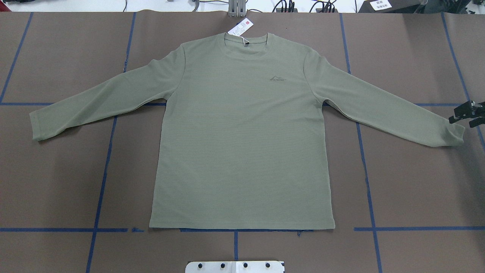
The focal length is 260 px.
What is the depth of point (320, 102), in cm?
89.2
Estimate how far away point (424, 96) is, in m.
0.920
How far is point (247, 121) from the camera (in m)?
0.872
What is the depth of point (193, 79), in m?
0.930
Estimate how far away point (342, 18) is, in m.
1.034
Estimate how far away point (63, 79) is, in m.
0.928
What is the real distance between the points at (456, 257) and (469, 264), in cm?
3.8
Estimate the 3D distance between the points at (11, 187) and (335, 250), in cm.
96.3
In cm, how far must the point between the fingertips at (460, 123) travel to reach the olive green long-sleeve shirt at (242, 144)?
70.8
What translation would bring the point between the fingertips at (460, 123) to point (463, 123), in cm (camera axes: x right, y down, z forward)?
2.4, 0.0, 1.5
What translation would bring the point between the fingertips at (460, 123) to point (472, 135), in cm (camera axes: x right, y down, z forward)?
4.5, 4.2, 0.6
